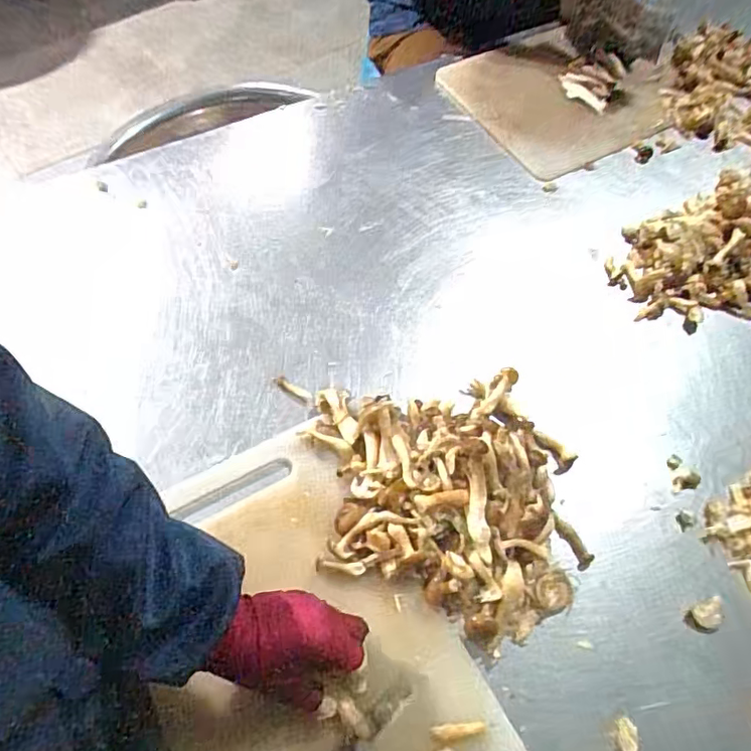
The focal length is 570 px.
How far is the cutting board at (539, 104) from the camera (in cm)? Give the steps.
Endpoints: (481, 128), (660, 67)
Physical size ≈ 30.3 cm
Apparent size = √((660 - 481)² + (128 - 67)²) = 189 px
Depth = focal length × physical size / apparent size = 570 × 30.3 / 189 = 91.4 cm
